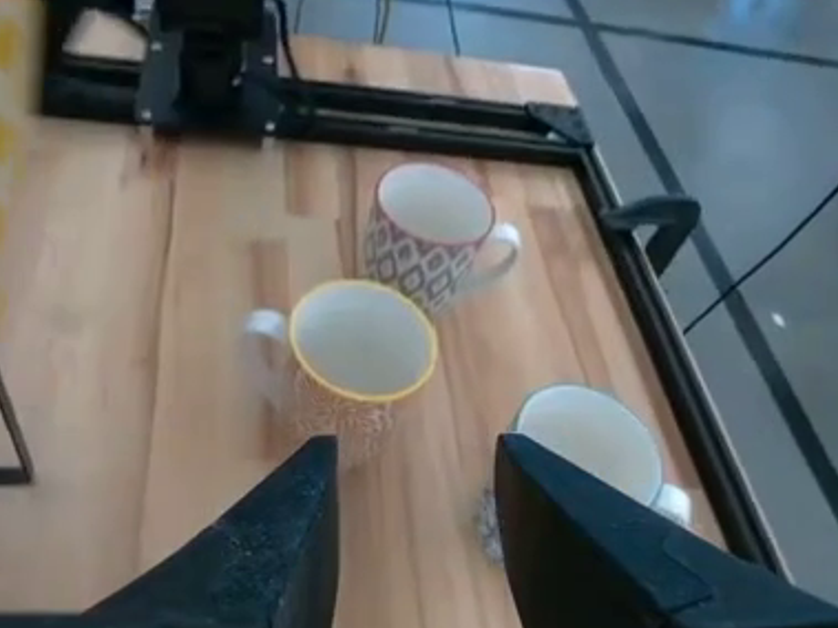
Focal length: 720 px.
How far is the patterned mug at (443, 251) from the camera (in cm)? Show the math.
True span ≈ 11.0 cm
Edges: (378, 186), (481, 289)
Span in the image = √((481 - 378)² + (289 - 186)²) = 146 px
Depth = focal length × true span / span in the image = 720 × 11.0 / 146 = 54.2 cm
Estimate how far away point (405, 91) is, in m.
0.737
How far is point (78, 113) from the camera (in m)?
0.634
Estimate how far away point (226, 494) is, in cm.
45.0
